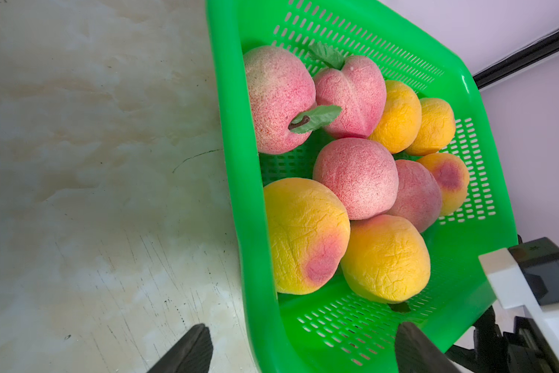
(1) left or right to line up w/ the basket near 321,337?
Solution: right
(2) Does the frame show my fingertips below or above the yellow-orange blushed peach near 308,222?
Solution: below
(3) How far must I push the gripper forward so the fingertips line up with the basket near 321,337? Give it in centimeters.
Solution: about 4.7 centimeters
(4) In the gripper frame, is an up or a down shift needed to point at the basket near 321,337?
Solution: down
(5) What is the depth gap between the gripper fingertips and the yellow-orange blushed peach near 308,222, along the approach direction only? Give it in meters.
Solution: about 0.063 meters
